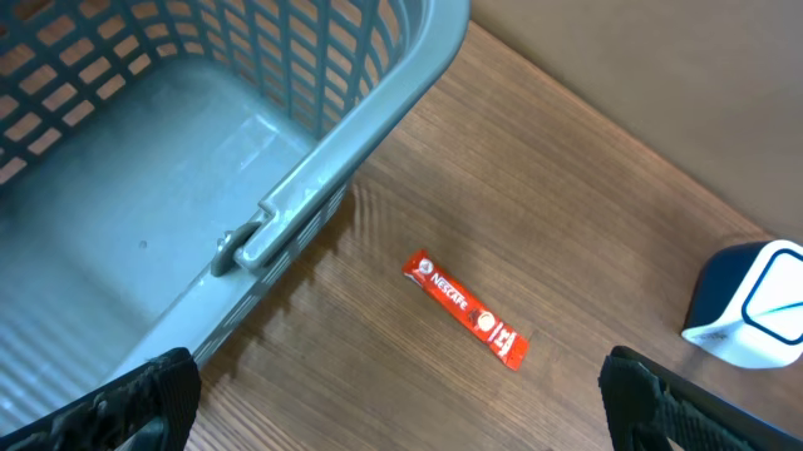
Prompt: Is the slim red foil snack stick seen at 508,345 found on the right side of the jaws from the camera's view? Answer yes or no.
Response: Yes

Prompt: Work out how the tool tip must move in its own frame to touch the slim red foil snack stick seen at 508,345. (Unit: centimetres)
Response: Move 11.0 centimetres right, 22.3 centimetres down and 25.3 centimetres forward.

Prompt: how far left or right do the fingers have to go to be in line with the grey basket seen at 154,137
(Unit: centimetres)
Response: Approximately 24.6 centimetres left.

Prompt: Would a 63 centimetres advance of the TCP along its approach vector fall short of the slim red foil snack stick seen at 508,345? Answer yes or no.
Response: No

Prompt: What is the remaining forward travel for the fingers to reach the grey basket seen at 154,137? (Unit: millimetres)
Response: 329 millimetres forward.

